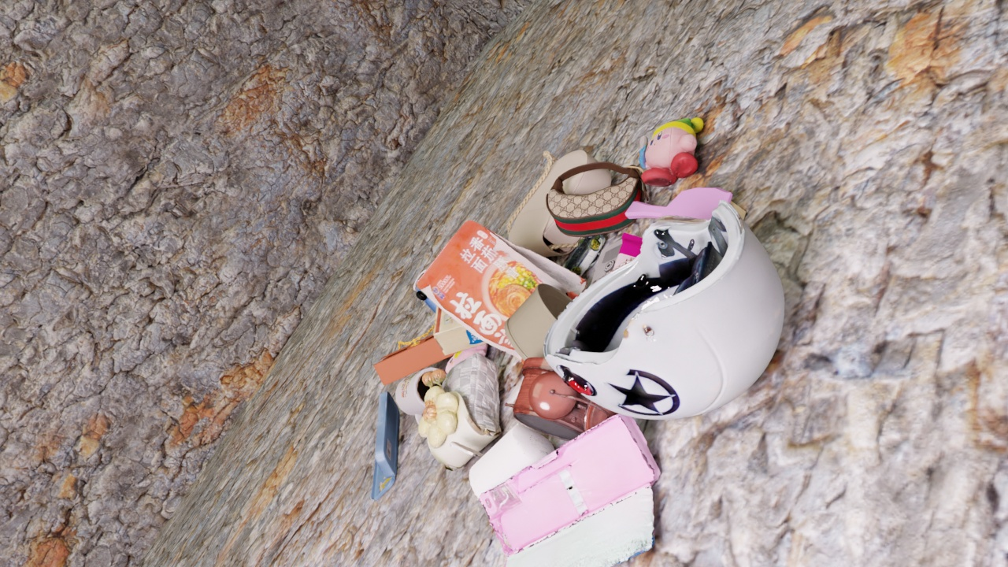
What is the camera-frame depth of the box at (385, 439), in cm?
136.3
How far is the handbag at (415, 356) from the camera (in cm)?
139.9
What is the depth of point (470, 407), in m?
1.07
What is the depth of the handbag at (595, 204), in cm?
119.7
